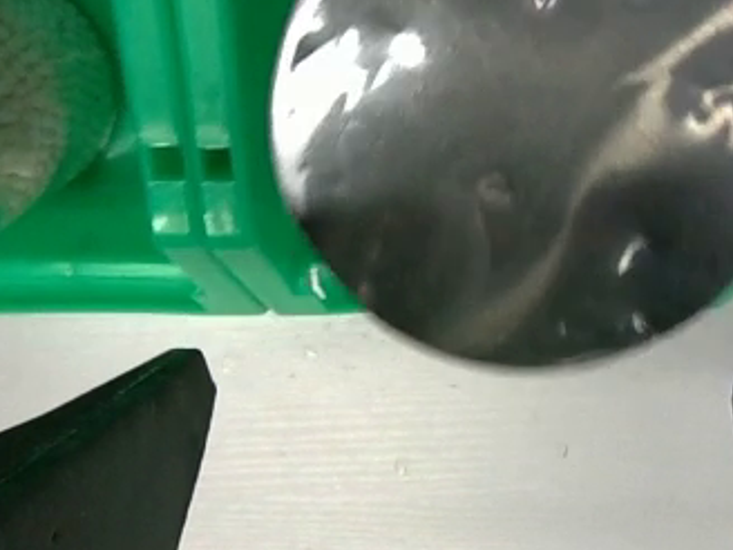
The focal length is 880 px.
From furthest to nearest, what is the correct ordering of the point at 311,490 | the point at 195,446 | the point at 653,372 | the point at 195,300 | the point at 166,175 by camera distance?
1. the point at 311,490
2. the point at 653,372
3. the point at 195,300
4. the point at 166,175
5. the point at 195,446

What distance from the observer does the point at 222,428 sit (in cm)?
29.3

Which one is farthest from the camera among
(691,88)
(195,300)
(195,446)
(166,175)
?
(195,300)

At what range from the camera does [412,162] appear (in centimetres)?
12.5

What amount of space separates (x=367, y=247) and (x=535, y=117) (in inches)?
1.21

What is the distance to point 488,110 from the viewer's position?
121 millimetres

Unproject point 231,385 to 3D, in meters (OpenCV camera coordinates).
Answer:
(-0.042, 0.035, 0.286)

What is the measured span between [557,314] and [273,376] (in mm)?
166

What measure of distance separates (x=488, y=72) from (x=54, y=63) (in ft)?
0.444

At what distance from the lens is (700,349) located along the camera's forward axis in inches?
10.27

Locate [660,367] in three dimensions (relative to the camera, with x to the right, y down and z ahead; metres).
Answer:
(0.091, 0.029, 0.265)

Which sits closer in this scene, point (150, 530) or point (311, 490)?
point (150, 530)

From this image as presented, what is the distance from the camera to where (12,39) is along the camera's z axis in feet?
0.678

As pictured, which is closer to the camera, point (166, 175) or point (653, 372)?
point (166, 175)

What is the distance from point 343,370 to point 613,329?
0.516 feet

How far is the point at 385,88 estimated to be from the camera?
0.403 ft

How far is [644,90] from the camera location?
0.117 m

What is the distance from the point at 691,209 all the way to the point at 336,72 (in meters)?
0.054

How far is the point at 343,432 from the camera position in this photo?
288 mm

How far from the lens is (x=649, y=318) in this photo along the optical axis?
12.7 centimetres

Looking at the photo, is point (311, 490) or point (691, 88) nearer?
point (691, 88)

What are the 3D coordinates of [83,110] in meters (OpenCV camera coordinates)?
(-0.070, -0.041, 0.228)

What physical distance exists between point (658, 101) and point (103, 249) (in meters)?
0.154
